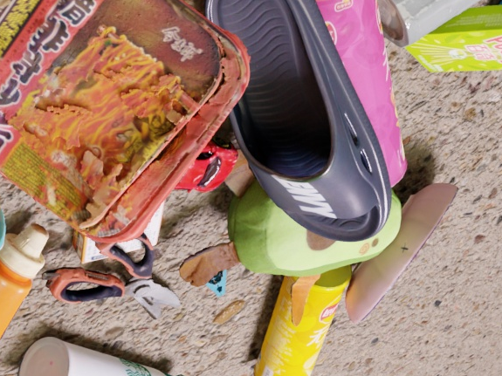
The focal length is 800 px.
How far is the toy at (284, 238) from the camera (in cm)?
78.3
